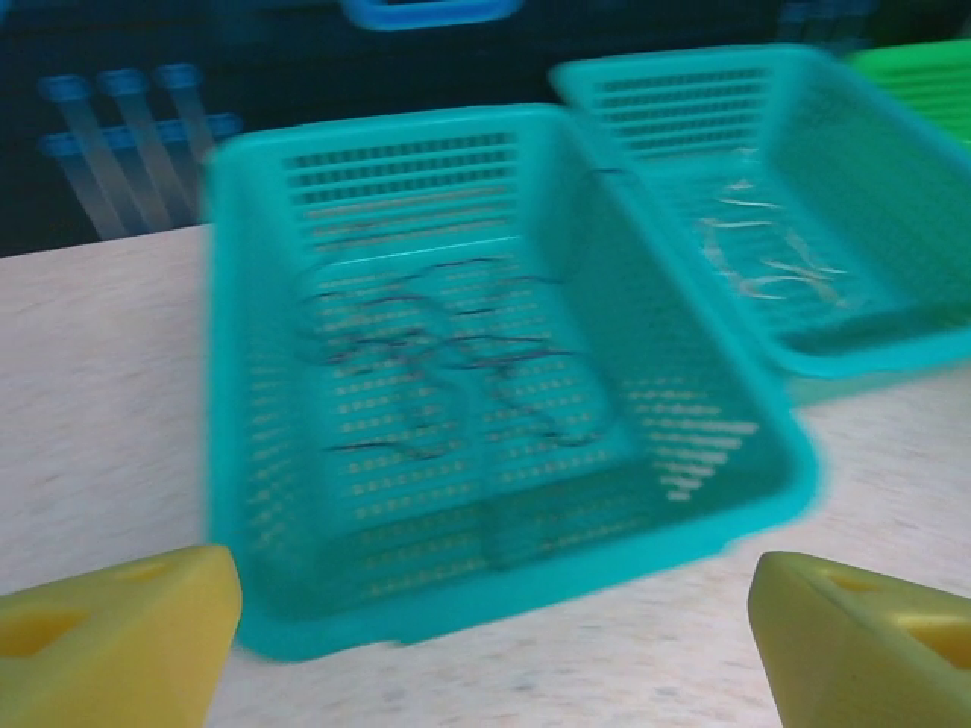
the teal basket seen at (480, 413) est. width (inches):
10
